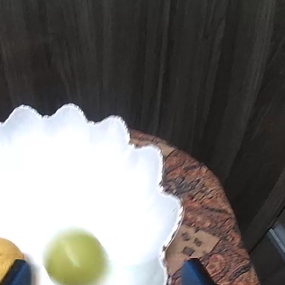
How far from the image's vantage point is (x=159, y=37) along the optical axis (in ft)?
1.656

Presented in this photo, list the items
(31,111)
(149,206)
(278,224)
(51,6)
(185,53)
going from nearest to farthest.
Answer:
(149,206) < (31,111) < (278,224) < (51,6) < (185,53)

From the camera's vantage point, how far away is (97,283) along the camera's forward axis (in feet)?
0.551

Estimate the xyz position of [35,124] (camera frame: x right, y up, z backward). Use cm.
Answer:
(-12.6, 2.5, -27.3)

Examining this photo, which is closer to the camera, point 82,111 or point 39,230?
point 39,230

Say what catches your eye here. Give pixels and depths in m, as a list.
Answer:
- green apple (75, 260): 0.161 m
- bowl (39, 169): 0.264 m

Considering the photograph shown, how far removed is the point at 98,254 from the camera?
6.83 inches

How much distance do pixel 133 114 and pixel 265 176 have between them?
0.351 meters

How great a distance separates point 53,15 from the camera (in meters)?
0.388

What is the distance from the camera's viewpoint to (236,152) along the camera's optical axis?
377 millimetres

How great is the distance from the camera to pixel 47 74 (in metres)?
0.447

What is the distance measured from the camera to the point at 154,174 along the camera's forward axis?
209 mm

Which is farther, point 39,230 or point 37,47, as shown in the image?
point 37,47

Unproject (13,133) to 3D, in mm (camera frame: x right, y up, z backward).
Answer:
(-154, 17, -267)

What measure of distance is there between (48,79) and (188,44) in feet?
0.913

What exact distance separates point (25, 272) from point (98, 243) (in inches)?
3.85

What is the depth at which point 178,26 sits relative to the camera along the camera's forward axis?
452 mm

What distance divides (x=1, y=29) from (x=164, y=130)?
425mm
